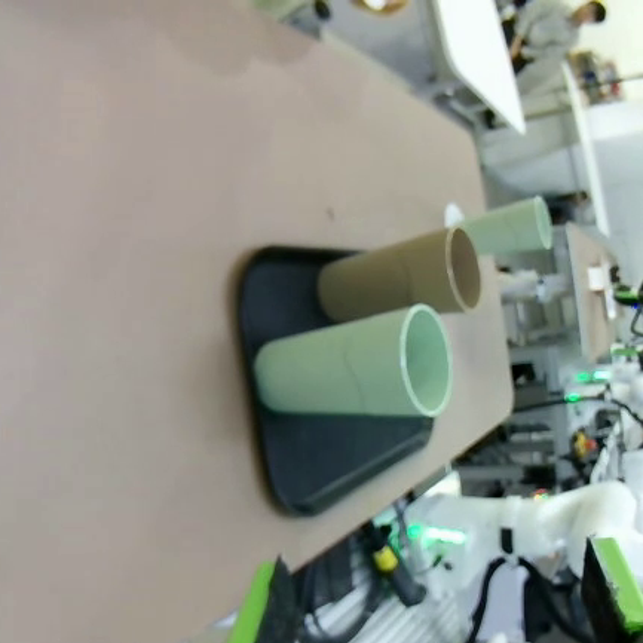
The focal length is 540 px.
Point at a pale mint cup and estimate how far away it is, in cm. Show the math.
Pixel: (517, 226)
Edge pixels: (501, 207), (513, 252)
Size in the image = sqrt((513 - 501)^2 + (252 - 207)^2) = 47 px
Actual size: about 7.6 cm
Depth = focal length * actual size / size in the image = 540 * 7.6 / 47 = 87.3 cm
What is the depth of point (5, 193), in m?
0.276
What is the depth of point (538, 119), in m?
3.378
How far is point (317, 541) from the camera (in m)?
0.526
